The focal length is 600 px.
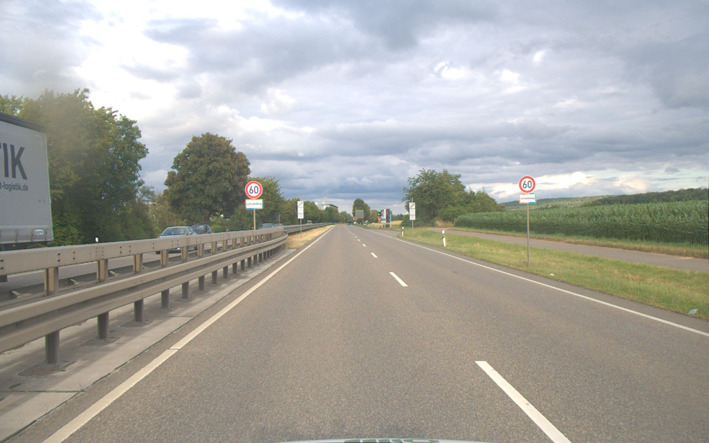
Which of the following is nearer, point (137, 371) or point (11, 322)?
point (11, 322)

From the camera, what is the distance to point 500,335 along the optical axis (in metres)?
8.23

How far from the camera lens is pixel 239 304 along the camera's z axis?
10.9 m

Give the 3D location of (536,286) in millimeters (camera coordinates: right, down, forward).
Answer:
(4187, 1560, 14180)

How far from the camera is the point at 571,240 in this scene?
3599 cm

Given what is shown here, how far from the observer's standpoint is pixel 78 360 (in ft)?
21.4

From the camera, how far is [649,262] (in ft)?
67.8

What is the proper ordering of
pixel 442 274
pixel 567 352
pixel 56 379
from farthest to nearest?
1. pixel 442 274
2. pixel 567 352
3. pixel 56 379

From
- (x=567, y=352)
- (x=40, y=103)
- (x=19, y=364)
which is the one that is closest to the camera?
(x=19, y=364)

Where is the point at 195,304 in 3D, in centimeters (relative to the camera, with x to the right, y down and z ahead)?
(-304, 151, 1097)

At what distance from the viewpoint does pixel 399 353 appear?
6.96m

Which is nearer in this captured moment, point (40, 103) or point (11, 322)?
point (11, 322)

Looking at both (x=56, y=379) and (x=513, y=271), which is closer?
(x=56, y=379)

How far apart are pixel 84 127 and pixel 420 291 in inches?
1295

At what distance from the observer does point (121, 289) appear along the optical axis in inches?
277

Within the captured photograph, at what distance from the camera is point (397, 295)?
1240 cm

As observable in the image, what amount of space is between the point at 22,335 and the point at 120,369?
133 centimetres

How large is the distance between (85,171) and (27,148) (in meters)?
26.7

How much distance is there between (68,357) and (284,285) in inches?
307

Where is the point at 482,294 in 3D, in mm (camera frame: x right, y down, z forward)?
(2598, 1560, 12727)

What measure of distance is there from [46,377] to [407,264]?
16460 millimetres

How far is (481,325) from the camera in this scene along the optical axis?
9.00 metres

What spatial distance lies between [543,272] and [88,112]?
3222 centimetres
